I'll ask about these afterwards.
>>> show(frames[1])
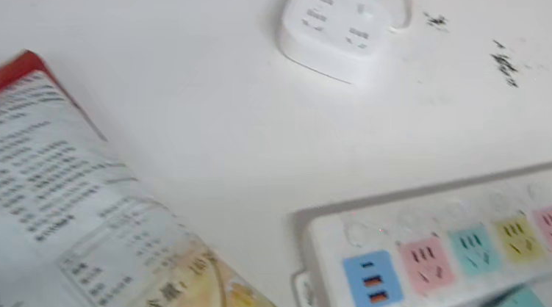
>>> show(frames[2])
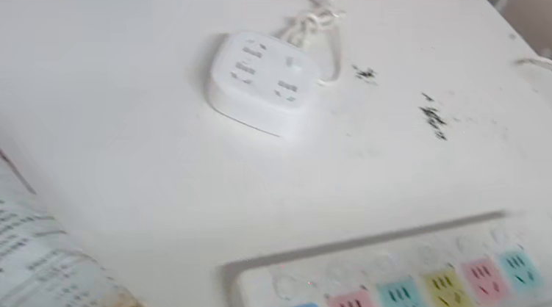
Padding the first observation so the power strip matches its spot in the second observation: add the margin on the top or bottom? Top.
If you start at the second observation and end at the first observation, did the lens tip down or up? Down.
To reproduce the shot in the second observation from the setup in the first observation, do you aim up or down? Up.
